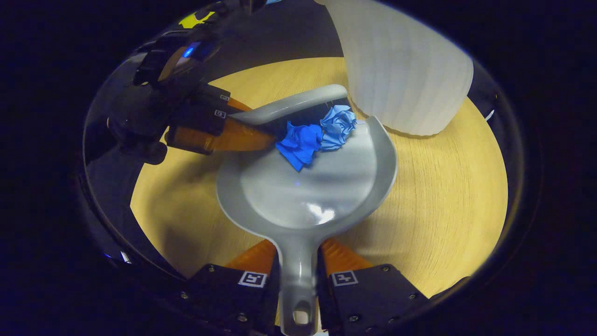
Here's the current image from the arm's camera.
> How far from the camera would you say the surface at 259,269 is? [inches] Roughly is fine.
I'd say 3 in.
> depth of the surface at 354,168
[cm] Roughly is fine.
Around 17 cm.
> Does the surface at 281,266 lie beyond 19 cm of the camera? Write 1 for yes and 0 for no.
0
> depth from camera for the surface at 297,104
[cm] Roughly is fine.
I'd say 15 cm.
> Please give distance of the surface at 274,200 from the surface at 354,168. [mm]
Roughly 105 mm in a straight line.
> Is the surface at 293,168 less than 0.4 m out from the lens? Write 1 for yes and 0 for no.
1
